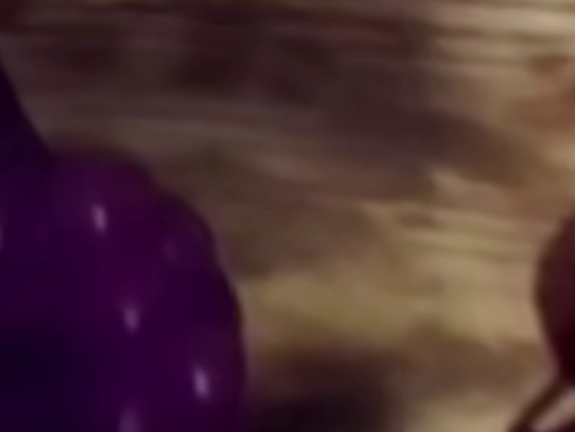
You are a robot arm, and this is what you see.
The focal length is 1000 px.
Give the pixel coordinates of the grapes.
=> column 47, row 423
